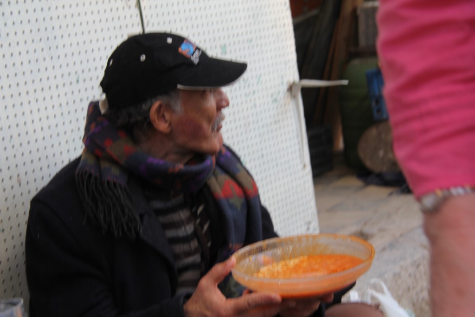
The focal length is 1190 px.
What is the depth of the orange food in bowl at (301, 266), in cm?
223.7
